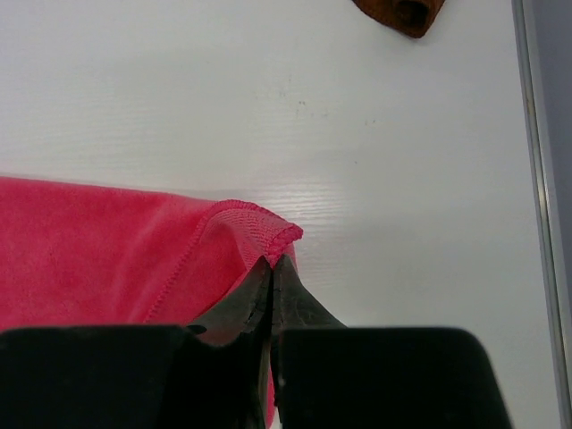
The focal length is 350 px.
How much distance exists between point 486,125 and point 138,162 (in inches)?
11.46

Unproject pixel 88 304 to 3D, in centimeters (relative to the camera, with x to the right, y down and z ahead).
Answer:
(-15.0, 6.5, 26.2)

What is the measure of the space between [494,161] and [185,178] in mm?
259

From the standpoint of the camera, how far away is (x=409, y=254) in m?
0.287

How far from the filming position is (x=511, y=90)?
30.8 cm

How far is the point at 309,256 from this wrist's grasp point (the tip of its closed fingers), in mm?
132

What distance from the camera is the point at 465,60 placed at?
1.002 ft

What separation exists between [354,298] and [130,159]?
0.204 metres

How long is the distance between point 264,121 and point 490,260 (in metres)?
0.219

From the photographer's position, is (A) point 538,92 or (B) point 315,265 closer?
(B) point 315,265

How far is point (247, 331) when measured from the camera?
72 millimetres

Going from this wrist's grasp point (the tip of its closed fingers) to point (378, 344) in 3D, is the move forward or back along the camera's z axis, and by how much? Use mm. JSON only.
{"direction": "back", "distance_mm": 117}

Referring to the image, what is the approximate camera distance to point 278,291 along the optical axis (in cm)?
10.0

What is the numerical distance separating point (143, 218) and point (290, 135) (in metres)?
0.131

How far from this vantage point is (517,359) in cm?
29.1

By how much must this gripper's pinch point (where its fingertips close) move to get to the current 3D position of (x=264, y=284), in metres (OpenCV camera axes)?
(-0.002, 0.001, -0.042)

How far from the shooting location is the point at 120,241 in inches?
10.32

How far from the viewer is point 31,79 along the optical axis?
0.265 m

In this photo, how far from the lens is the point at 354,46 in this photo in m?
0.295

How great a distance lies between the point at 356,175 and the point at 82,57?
0.233m

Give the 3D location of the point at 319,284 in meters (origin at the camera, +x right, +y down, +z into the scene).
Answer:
(0.025, 0.053, 0.278)

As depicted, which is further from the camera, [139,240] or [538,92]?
[538,92]

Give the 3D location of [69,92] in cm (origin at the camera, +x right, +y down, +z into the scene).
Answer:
(-16.7, -9.6, 26.8)

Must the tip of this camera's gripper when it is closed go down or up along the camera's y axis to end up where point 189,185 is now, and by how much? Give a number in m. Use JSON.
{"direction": "up", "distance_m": 0.044}

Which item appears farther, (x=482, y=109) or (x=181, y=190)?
(x=482, y=109)
